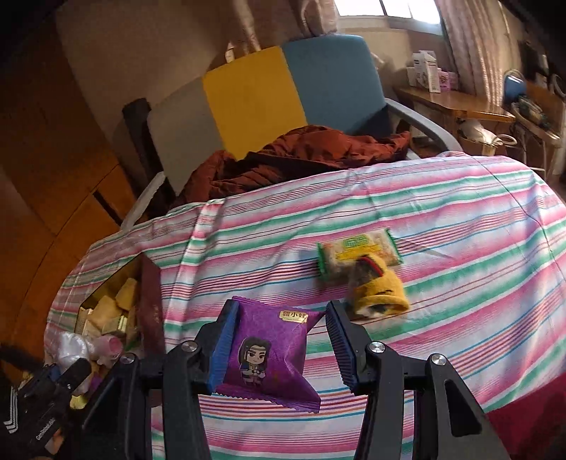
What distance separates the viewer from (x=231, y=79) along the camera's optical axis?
715 mm

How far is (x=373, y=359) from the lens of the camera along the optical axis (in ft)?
0.223

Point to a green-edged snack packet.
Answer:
(357,253)

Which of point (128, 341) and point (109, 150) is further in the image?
point (109, 150)

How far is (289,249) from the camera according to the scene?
1.068ft

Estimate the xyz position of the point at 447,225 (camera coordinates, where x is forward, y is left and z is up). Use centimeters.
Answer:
(26.6, -25.8, 3.4)

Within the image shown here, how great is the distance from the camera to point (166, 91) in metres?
0.877

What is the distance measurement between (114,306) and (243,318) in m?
0.407

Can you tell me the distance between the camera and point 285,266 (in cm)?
30.8

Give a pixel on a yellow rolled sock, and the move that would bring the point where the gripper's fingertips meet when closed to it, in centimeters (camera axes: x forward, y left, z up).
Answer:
(379, 294), offset (7.7, -10.0, -1.2)

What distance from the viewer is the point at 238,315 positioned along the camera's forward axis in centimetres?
10.3

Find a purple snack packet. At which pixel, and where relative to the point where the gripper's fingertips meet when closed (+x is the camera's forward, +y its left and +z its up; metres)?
(267,354), offset (-0.044, 0.007, -0.009)

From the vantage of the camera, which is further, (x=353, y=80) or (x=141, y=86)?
(x=141, y=86)

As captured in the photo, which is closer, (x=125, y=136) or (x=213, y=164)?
(x=213, y=164)

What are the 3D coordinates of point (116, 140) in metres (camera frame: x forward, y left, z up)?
(1.043, 1.145, 0.741)

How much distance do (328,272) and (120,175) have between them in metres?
1.569

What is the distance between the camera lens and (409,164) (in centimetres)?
38.4

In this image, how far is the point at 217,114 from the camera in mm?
807

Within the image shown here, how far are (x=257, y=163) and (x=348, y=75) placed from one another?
608 mm

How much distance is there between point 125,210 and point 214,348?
1523 millimetres
